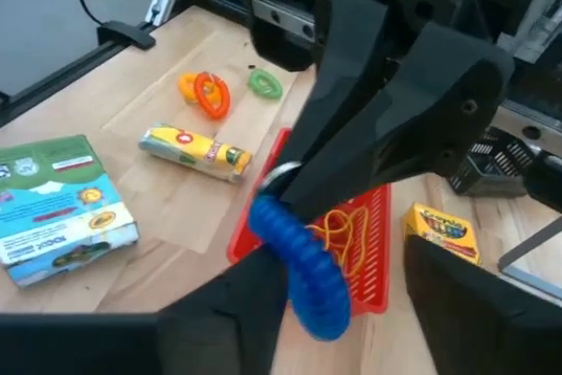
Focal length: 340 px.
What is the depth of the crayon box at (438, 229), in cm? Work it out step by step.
Actual size: about 8.0 cm
Endpoints: (406, 216), (478, 245)
Size in the image = sqrt((478 - 406)^2 + (245 - 216)^2) = 78 px
Depth = focal length * actual size / size in the image = 340 * 8.0 / 78 = 34.9 cm
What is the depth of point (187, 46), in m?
0.459
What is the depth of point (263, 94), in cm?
44.3
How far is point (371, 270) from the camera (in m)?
0.269
